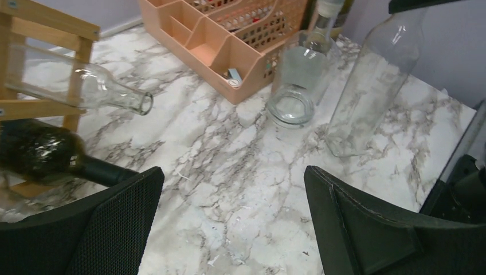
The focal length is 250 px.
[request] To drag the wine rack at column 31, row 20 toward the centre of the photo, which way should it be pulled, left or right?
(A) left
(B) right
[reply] B
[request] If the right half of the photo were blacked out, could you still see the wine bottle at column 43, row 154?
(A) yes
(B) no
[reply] A
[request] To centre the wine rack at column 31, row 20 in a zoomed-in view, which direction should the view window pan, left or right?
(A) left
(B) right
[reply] A
